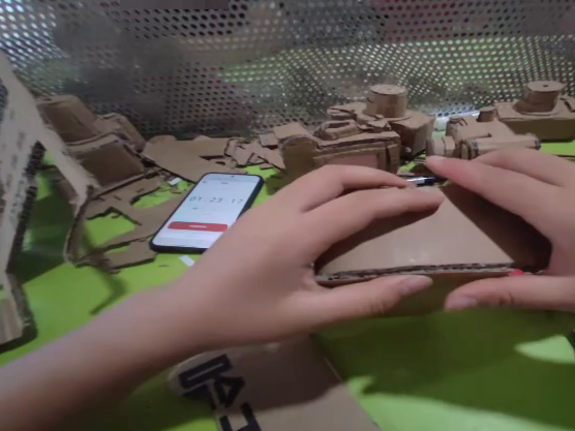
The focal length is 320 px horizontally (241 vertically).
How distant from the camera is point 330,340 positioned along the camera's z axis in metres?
0.25

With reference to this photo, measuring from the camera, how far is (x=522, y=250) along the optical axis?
0.402 ft

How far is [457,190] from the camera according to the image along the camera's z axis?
0.14 metres

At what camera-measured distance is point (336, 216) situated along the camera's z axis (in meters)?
0.13

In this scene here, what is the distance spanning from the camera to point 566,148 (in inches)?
16.59

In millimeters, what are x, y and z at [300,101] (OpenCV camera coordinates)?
(32, -267, 630)

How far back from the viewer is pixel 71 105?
476mm

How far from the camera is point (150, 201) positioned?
471 mm

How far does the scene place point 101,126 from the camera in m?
0.52

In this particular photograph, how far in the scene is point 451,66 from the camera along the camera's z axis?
682 millimetres

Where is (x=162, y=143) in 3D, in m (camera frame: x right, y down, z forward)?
(-0.175, -0.138, 0.574)
